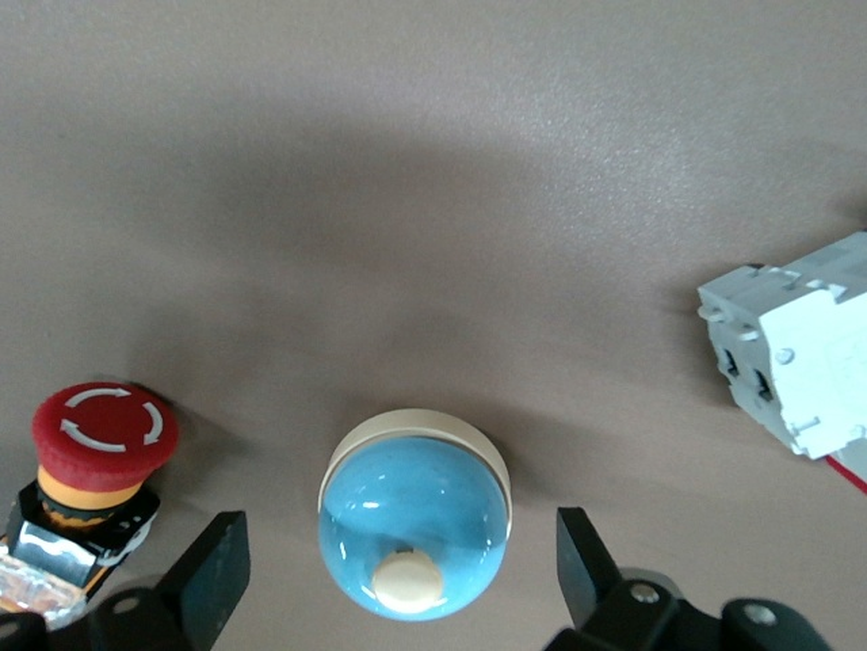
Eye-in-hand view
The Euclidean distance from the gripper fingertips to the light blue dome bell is 0.9 inches.
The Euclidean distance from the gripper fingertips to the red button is 3.6 inches.
